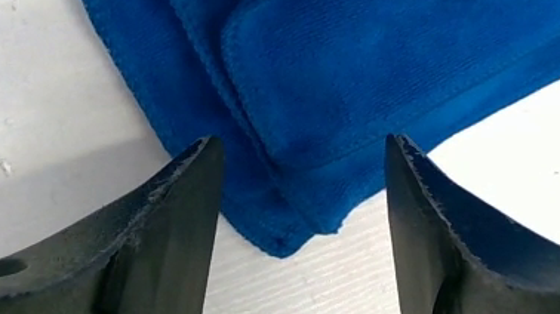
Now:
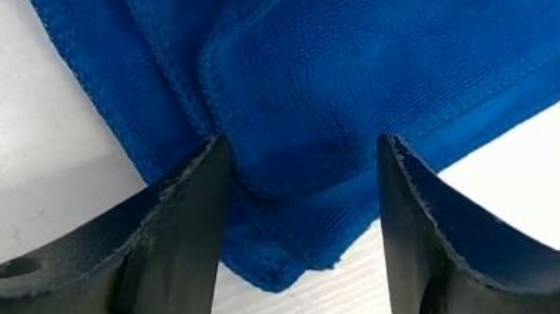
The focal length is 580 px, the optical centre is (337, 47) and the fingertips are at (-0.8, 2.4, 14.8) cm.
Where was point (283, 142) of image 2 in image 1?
[294, 116]
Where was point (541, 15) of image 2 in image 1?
[522, 11]
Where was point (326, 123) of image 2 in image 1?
[331, 101]
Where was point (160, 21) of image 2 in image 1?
[189, 0]
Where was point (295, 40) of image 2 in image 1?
[304, 27]
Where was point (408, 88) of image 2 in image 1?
[403, 72]
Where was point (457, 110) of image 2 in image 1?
[446, 94]
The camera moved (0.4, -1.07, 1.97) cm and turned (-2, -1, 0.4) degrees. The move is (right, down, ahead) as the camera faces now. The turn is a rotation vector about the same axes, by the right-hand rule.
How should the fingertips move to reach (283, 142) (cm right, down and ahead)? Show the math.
Same point in image 1: (294, 116)
Lens distortion: small
Corrected for the turn = (294, 116) rotated by (2, 1, -0.4) degrees = (305, 96)
Disparity in y = 96 - 142 = -46 px
Pixels from centre = 96 - 47 = 49 px
Depth = (focal length × move down - pixels from centre × move ahead) / disparity = (580 × (-1.07) - 49 × 1.97) / (-46) = (-620.6 - 96.53) / (-46) = -717.13 / (-46) = 15.6 cm
Right of the camera = (x - centre x) × depth / focal length = (283 - 337) × 15.6 / 580 = -1.5 cm
Down from the camera = (y - centre y) × depth / focal length = (142 - 47) × 15.6 / 580 = 2.6 cm
From the fingertips = (right, down, depth) - fingertips = (-1.5, 2.6, 15.6) - (-0.8, 2.4, 14.8) = (-0.7, 0.2, 0.8) cm
Between the fingers? yes
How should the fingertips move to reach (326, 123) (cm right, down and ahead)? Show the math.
Same point in image 1: (331, 101)
Lens distortion: small
Corrected for the turn = (331, 101) rotated by (2, 1, -0.4) degrees = (341, 81)
Disparity in y = 81 - 123 = -42 px
Pixels from centre = 81 - 47 = 34 px
Depth = (focal length × move down - pixels from centre × move ahead) / disparity = (580 × (-1.07) - 34 × 1.97) / (-42) = (-620.6 - 66.98) / (-42) = -687.58 / (-42) = 16.4 cm
Right of the camera = (x - centre x) × depth / focal length = (326 - 337) × 16.4 / 580 = -0.3 cm
Down from the camera = (y - centre y) × depth / focal length = (123 - 47) × 16.4 / 580 = 2.1 cm
From the fingertips = (right, down, depth) - fingertips = (-0.3, 2.1, 16.4) - (-0.8, 2.4, 14.8) = (0.5, -0.3, 1.6) cm
Between the fingers? maybe
